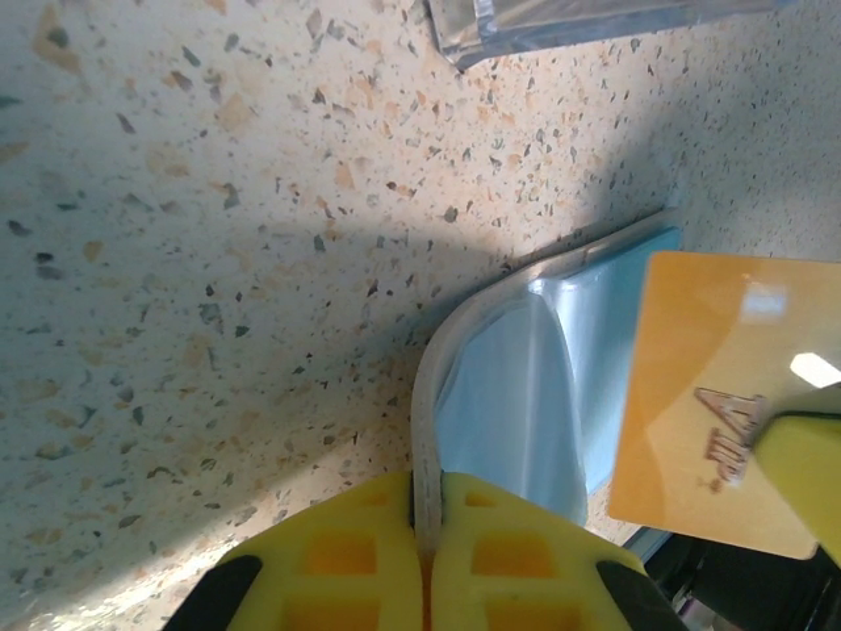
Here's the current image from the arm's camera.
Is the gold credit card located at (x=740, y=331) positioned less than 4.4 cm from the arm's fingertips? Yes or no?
no

